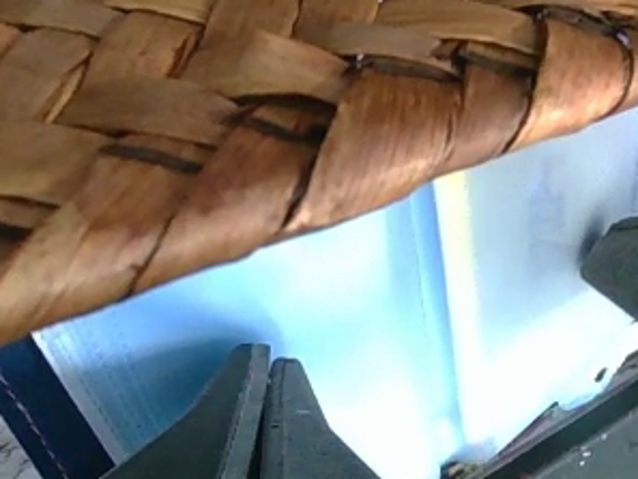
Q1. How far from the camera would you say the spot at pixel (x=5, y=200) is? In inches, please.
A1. 1.8 in

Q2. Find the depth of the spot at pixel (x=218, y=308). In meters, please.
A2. 0.139 m

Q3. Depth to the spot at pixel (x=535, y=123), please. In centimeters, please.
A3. 5.8 cm

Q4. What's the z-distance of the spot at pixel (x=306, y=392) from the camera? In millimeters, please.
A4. 123 mm

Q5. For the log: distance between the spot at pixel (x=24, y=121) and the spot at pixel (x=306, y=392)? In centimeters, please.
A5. 7.7 cm

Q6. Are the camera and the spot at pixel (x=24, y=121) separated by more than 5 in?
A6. no

